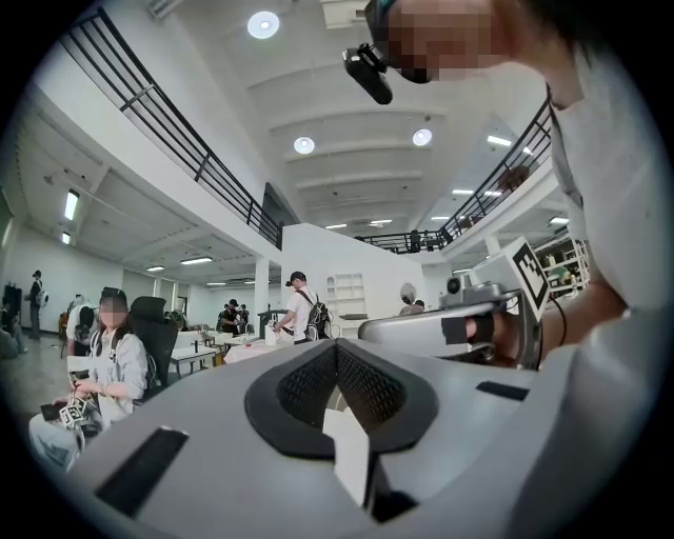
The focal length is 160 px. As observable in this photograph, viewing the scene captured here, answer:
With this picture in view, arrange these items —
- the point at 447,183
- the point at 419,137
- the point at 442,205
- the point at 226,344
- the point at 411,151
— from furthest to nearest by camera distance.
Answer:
the point at 442,205 > the point at 447,183 > the point at 411,151 > the point at 419,137 > the point at 226,344

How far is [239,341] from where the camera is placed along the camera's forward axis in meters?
2.443

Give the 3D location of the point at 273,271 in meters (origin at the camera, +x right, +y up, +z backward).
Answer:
(-2.034, -0.145, -4.983)

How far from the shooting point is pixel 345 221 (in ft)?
25.239

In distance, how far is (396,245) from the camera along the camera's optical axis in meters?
5.986

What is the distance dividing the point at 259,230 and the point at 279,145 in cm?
274.5

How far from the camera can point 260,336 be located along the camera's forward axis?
8.481 ft

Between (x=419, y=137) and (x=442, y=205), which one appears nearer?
(x=419, y=137)

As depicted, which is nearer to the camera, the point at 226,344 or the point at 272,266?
the point at 226,344

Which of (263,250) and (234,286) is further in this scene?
(234,286)

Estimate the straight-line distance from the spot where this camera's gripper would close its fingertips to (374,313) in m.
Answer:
3.830

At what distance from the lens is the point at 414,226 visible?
735.4 centimetres

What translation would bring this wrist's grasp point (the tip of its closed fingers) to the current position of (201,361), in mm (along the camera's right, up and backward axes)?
(-2071, -1416, -1682)

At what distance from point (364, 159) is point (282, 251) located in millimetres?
4027

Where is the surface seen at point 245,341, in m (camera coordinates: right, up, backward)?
(-1.594, -1.337, -2.452)

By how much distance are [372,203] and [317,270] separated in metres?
4.302

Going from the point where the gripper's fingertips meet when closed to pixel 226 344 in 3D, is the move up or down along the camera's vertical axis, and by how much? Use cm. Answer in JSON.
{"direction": "down", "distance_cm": 138.7}

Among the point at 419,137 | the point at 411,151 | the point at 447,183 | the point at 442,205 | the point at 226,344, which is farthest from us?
the point at 442,205

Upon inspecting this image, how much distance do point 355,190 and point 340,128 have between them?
245.9 centimetres

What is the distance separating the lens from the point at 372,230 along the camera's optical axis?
7964mm

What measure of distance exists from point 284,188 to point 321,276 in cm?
335.3

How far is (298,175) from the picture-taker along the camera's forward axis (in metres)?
5.095

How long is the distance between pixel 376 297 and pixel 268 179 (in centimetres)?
457.9

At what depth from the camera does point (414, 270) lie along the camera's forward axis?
3961mm

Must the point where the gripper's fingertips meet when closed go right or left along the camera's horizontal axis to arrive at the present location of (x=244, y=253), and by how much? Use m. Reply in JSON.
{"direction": "left", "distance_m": 2.317}

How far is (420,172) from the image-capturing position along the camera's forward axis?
5031mm

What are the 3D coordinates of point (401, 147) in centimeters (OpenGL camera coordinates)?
(212.7, 382.7, -418.2)
